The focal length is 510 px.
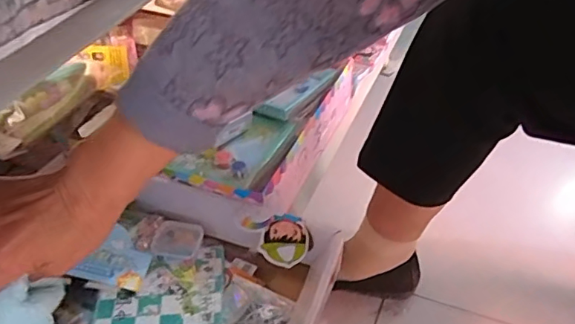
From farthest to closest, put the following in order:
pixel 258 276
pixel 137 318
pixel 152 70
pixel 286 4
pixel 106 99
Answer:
pixel 106 99 > pixel 258 276 > pixel 137 318 > pixel 152 70 > pixel 286 4

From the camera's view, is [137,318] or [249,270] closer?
[137,318]

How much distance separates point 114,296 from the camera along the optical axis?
1.612 feet

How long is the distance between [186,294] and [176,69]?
0.247 m

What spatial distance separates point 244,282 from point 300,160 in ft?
0.501

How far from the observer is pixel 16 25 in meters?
0.233

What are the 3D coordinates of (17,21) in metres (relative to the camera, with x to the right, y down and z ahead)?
(-0.116, -0.060, 0.233)

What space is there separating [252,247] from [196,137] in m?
0.212

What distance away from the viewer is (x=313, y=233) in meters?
0.495

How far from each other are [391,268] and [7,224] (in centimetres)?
45.1

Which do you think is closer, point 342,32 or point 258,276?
point 342,32

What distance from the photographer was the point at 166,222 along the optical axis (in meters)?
0.542

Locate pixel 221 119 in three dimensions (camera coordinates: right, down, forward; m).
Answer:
(-0.044, -0.028, 0.350)

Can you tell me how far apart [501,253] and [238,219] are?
462 millimetres

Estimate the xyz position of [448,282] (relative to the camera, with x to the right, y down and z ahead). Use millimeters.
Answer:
(233, 175, 715)

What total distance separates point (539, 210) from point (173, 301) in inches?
24.01

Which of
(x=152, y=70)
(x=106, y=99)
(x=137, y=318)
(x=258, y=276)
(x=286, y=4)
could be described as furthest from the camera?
(x=106, y=99)

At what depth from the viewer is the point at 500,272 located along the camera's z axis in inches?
28.93

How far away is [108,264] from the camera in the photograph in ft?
1.603

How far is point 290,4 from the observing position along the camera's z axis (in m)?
0.305

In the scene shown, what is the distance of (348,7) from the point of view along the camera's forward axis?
0.307m

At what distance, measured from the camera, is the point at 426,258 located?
29.24 inches

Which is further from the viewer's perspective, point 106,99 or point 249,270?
point 106,99
